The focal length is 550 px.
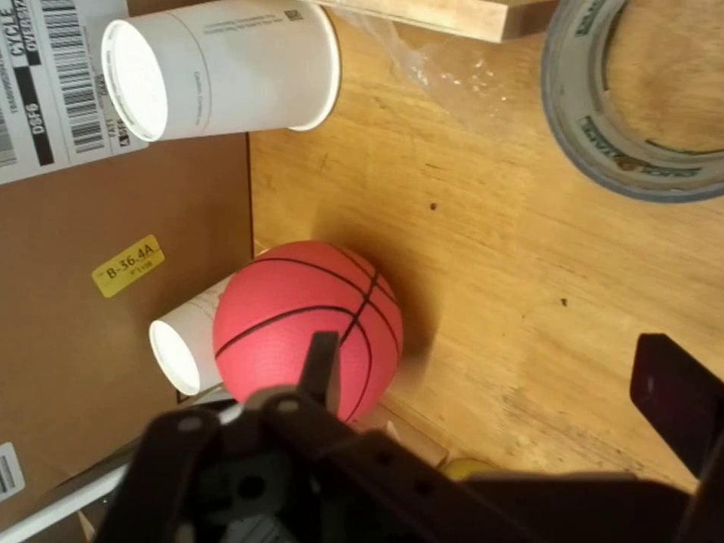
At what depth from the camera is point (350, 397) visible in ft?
1.027

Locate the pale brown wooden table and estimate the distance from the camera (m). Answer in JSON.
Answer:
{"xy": [502, 241], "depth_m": 0.301}

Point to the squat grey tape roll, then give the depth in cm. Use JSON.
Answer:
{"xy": [574, 99], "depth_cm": 21.0}

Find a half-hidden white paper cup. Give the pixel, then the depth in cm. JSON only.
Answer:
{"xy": [193, 332], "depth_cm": 37.9}

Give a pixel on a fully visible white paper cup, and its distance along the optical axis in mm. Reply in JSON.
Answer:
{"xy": [223, 72], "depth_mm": 291}

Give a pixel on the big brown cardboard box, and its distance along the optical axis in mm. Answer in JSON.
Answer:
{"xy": [73, 302], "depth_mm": 361}

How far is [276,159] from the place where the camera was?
0.408 metres

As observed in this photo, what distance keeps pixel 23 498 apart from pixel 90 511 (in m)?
0.810

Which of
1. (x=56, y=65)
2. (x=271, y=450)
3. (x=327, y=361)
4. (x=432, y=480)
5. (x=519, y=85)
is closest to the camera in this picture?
(x=432, y=480)

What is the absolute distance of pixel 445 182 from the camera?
12.31 inches

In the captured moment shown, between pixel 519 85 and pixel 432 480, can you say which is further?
pixel 519 85

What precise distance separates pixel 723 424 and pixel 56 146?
0.331m

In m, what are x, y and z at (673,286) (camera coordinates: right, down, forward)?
(0.143, 0.007, 0.247)

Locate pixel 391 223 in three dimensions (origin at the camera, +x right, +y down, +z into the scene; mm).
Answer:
(19, -31, 354)

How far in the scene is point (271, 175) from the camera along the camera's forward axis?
41.9cm

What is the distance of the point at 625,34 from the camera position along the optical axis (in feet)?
0.733

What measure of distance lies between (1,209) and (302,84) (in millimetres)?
177

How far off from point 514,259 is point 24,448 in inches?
13.64

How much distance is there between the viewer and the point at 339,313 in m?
0.304

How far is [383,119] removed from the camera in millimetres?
327

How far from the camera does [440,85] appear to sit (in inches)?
11.48
